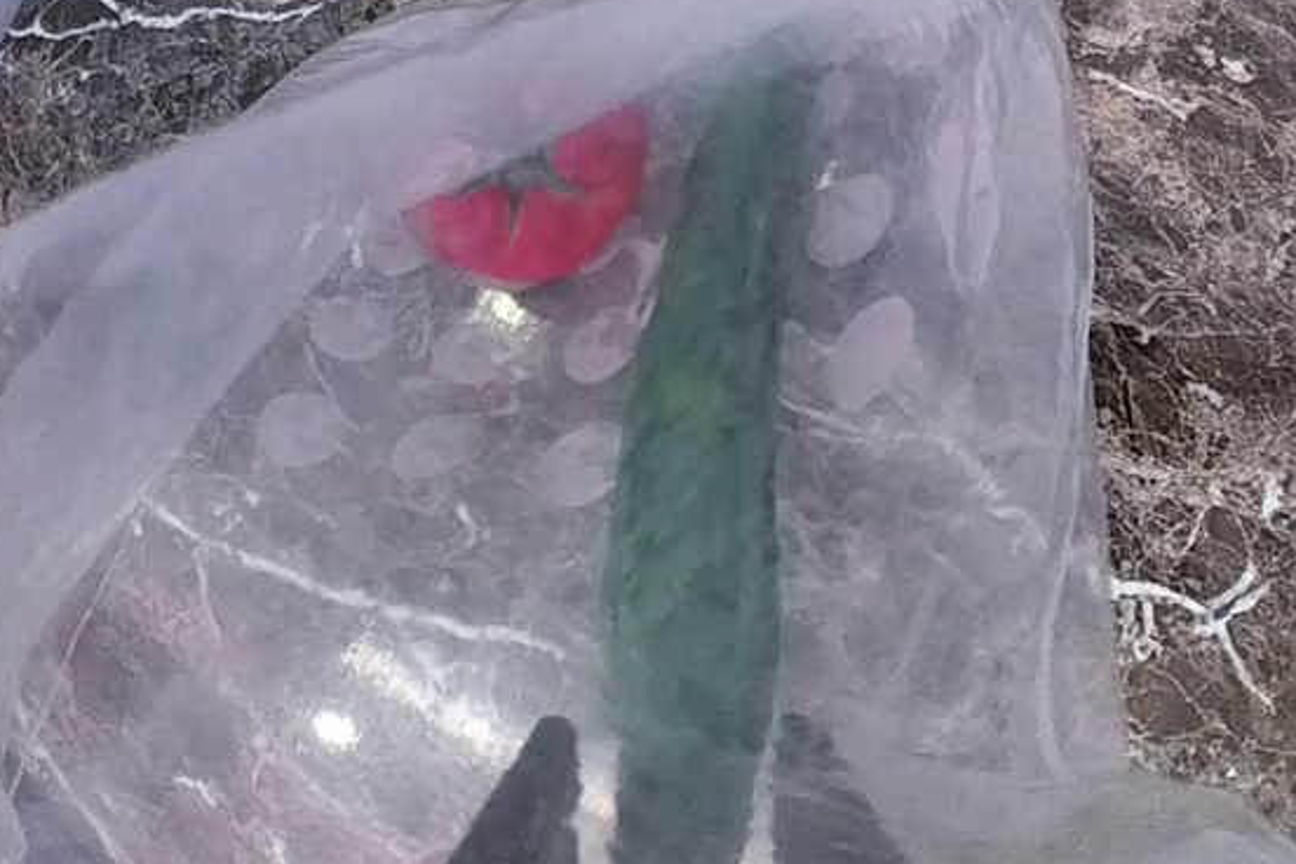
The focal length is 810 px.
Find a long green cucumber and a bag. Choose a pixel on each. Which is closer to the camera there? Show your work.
Long green cucumber: at (693, 555), depth ≈ 23.6 cm
Bag: at (282, 470), depth ≈ 26.1 cm
Compare the depths: 23.6 < 26.1
Answer: long green cucumber
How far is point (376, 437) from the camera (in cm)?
25.7
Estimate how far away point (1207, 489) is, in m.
0.230
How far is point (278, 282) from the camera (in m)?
0.280
